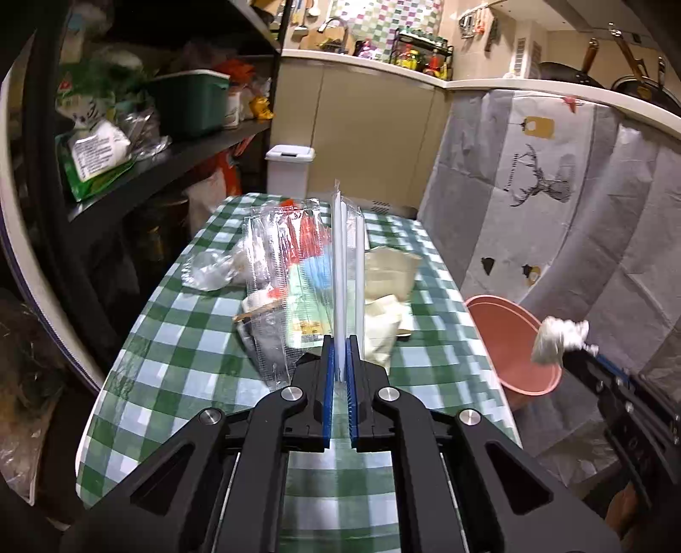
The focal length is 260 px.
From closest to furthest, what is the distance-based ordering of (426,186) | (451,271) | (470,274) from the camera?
(470,274) → (451,271) → (426,186)

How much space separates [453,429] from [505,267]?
734 millimetres

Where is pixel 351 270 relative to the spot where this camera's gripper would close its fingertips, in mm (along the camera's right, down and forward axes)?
(6, -38, 9)

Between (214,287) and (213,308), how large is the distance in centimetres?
3.1

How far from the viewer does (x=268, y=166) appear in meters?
0.984

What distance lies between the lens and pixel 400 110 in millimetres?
1070

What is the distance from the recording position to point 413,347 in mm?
313

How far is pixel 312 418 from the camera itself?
0.231 ft

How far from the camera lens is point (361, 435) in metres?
0.064

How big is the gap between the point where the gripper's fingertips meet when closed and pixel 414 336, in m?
0.225

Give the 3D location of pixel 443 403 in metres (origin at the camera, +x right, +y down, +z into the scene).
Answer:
(0.113, 0.139, 0.250)

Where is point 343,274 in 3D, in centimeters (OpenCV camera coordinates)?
(0.1, -0.1, 12.4)

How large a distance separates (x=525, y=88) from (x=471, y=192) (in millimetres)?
436

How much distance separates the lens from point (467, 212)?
0.849 meters

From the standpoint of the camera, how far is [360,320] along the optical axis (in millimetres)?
134

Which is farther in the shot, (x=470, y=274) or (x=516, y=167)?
(x=470, y=274)

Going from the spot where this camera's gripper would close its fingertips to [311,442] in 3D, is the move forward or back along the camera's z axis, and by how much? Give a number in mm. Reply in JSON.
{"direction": "back", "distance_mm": 67}

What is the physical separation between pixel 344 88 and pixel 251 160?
0.567 meters

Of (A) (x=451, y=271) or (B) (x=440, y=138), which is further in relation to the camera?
(B) (x=440, y=138)

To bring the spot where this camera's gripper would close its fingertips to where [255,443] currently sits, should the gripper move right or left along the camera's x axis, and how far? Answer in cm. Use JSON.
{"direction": "left", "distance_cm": 2.2}

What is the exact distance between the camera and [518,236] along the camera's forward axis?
59.3 centimetres

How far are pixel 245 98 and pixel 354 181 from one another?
0.696m

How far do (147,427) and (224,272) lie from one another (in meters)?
0.220

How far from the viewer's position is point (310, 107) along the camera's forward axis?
1046 millimetres

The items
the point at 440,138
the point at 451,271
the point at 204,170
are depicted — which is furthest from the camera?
the point at 440,138

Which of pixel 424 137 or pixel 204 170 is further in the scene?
pixel 424 137

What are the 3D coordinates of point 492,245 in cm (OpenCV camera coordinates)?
(46.3, -9.7, 70.1)
